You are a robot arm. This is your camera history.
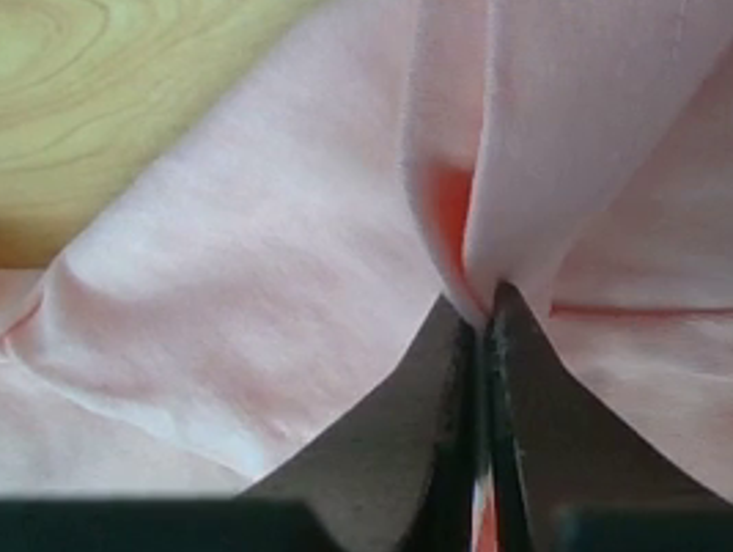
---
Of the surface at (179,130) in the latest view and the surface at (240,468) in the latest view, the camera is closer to the surface at (179,130) in the latest view.
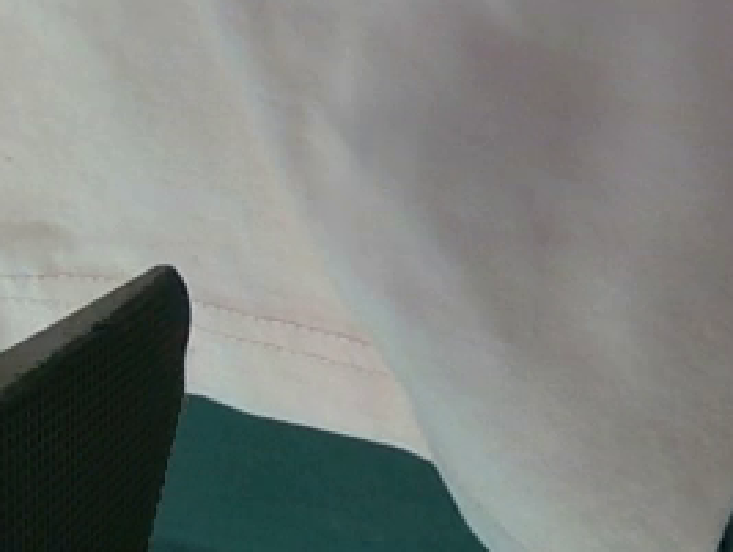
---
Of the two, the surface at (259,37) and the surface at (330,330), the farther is the surface at (330,330).
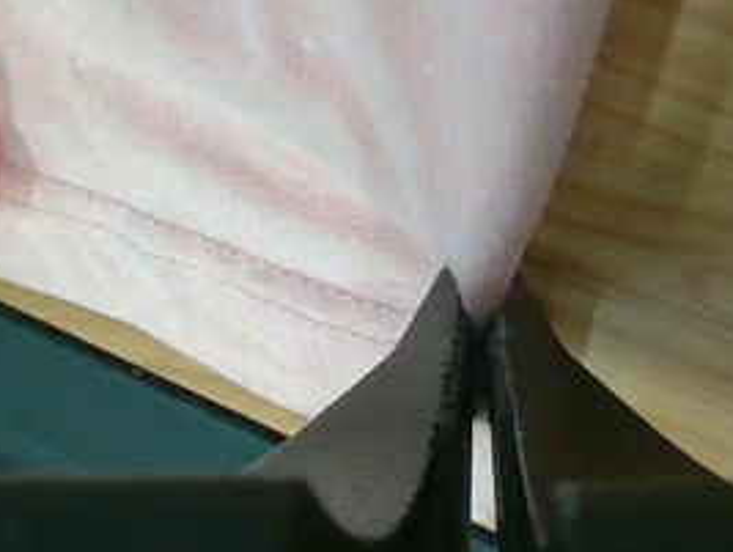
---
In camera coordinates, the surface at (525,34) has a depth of 4.6 inches.
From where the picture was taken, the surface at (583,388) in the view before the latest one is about 7.7 inches away.
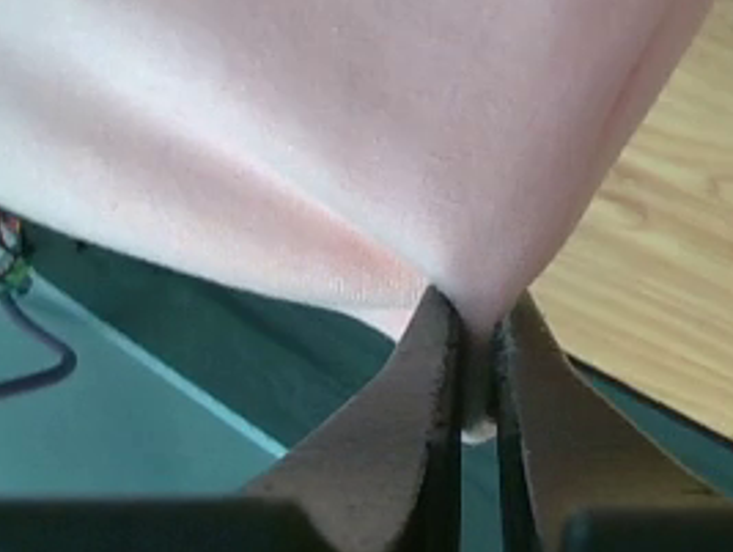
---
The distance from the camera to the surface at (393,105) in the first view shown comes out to 6.3 inches.
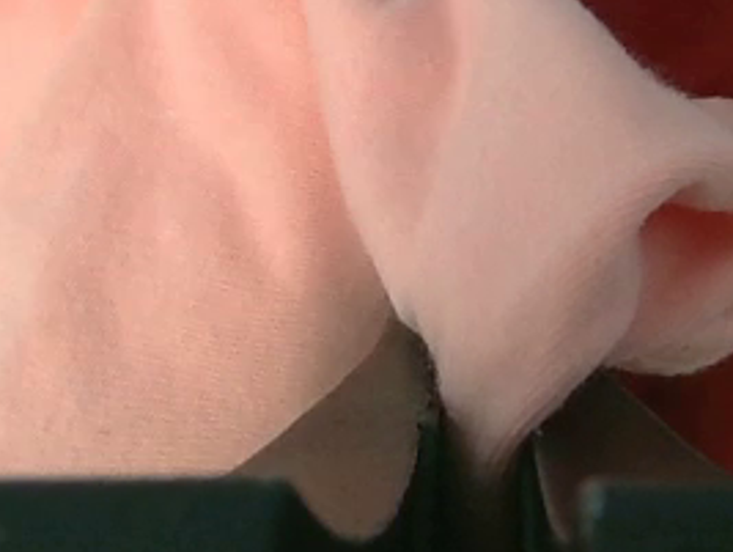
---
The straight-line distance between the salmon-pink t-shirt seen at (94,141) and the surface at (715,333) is 3.5 inches.
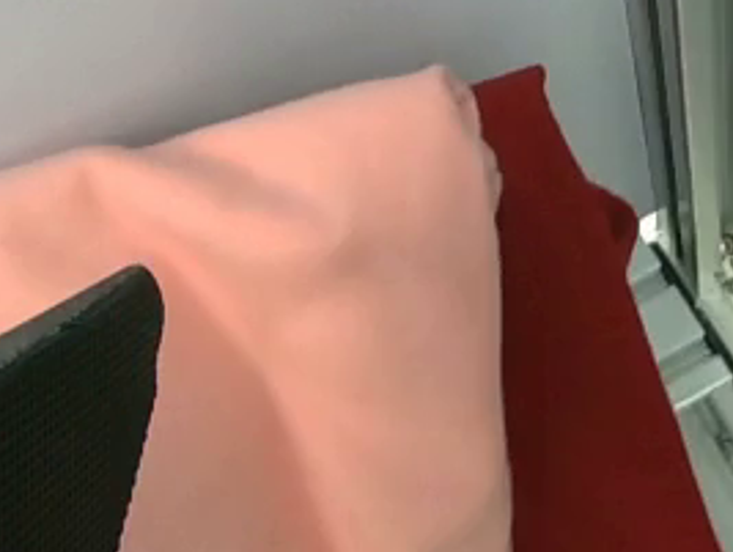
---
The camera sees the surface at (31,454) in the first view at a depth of 10.0 inches.
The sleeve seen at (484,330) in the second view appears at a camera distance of 8.0 inches.
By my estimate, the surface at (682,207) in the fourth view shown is 10.0 inches from the camera.
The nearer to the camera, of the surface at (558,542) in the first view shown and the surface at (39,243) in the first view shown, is the surface at (558,542) in the first view shown.
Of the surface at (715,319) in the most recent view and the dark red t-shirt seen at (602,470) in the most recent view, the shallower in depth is the dark red t-shirt seen at (602,470) in the most recent view.
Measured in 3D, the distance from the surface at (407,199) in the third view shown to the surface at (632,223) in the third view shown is 1.3 inches.
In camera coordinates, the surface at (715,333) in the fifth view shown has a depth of 4.6 inches.
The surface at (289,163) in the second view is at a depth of 7.9 inches.
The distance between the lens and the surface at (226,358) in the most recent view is 8.7 inches.
